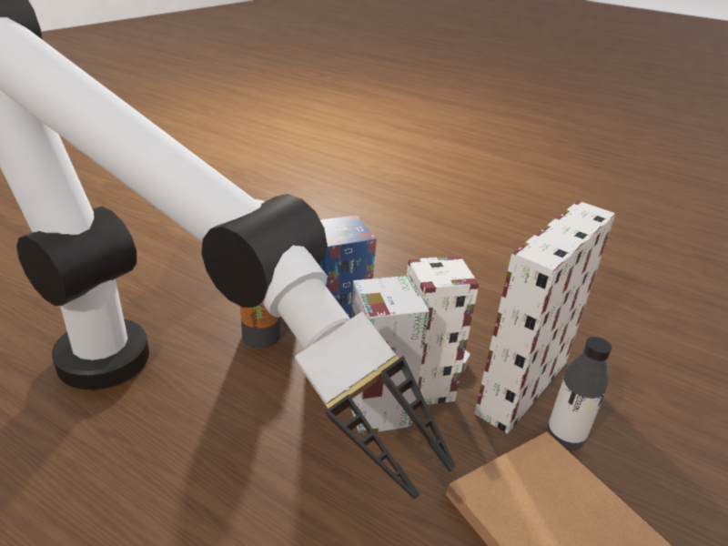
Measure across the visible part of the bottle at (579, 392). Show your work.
True size ≈ 4.9 cm
Opposite edges: (561, 386), (601, 399)
Size in pixels = sqrt((601 - 561)^2 + (399 - 386)^2) = 42 px
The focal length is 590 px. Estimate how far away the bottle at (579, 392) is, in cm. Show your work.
Distance from the camera = focal length * true size / size in pixels = 590 * 4.9 / 42 = 68.8 cm
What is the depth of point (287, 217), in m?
0.642
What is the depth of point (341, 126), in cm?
175.8
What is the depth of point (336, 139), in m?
1.667
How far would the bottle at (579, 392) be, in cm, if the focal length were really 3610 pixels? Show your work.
Distance from the camera = focal length * true size / size in pixels = 3610 * 4.9 / 42 = 421.2 cm
